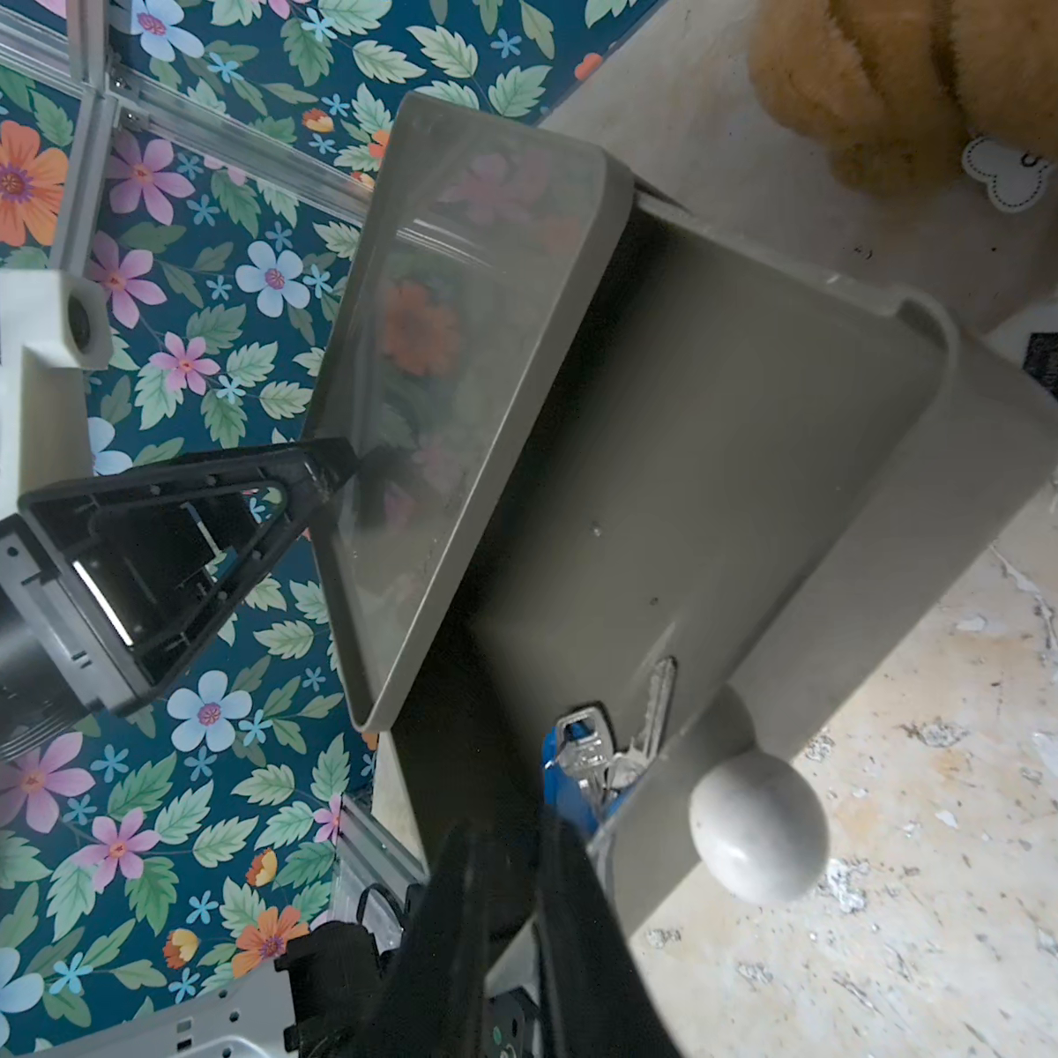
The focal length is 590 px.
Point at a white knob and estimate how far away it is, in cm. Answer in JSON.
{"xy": [758, 817], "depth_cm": 12.2}
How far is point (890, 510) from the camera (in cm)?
9.9
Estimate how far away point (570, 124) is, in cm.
55.0
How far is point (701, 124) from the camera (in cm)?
41.5
